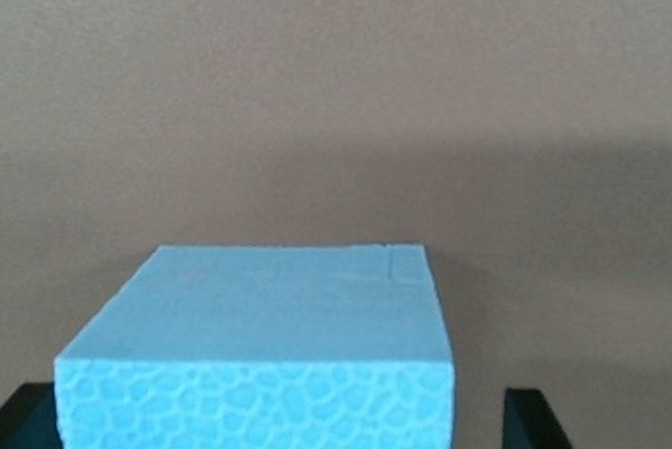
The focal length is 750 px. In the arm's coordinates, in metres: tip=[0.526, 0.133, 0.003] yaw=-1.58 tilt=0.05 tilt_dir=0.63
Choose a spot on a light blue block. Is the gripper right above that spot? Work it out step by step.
Light blue block: pixel (259, 399)
Going straight down, the gripper lands at: (289, 405)
Gap right in the picture ≈ 0.000 m
Gap up in the picture ≈ 0.023 m
Picture right, in the arm's axes = (cos(yaw), sin(yaw)) = (cos(-1.58), sin(-1.58)) = (-0.009, -1.000)
Picture up, in the arm's axes = (-sin(yaw), cos(yaw)) = (1.000, -0.009)
Move = gap right × picture right + gap up × picture up = 0.000 × (-0.009, -1.000) + 0.023 × (1.000, -0.009) = (0.023, 0.000) m
New position = tip + move = (0.526, 0.133) + (0.023, 0.000) = (0.549, 0.133) m
Distance to move = √(0.023² + 0.000²) = 0.023 m
Lined up (within 0.02 m)? 0.023 ≥ 0.02, so no
